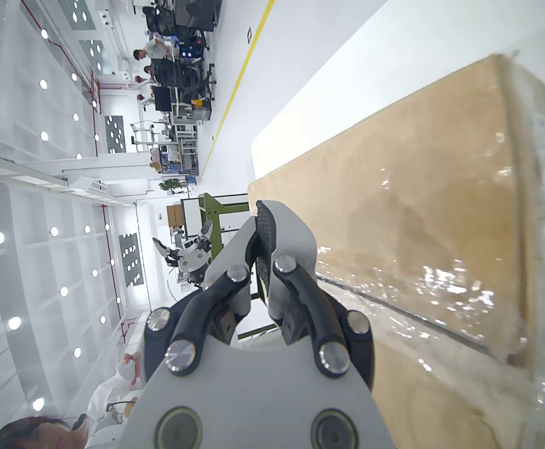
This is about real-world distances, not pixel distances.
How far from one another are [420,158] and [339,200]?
2.48 inches

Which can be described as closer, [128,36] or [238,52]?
[238,52]

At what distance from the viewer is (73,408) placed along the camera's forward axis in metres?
3.80

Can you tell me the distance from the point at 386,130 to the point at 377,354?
0.15 meters

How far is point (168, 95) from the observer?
13.025ft

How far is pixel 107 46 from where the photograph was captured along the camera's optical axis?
4647 millimetres

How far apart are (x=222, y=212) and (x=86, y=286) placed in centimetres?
663.4

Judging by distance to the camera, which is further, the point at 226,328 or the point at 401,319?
the point at 401,319

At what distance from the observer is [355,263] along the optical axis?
146 millimetres

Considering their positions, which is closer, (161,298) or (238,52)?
(238,52)

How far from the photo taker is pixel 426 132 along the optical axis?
90 mm

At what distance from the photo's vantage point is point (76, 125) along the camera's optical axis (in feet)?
16.68

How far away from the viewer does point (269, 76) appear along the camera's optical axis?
70.37 inches

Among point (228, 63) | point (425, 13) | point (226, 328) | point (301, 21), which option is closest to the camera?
point (226, 328)

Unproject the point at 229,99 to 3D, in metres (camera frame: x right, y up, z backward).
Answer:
(-0.483, 1.670, -2.867)

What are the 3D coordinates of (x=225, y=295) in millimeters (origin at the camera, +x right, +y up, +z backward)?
(-14, -30, -77)

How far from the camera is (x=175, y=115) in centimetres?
419.0

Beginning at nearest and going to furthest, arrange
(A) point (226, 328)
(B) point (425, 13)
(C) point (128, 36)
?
(A) point (226, 328)
(B) point (425, 13)
(C) point (128, 36)

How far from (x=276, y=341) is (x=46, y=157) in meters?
6.05

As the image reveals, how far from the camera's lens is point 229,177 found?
332.8 centimetres

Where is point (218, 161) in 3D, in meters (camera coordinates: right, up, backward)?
(-0.858, 1.038, -3.861)

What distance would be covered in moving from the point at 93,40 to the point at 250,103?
546.8 centimetres

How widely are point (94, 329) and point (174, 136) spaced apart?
5654 mm
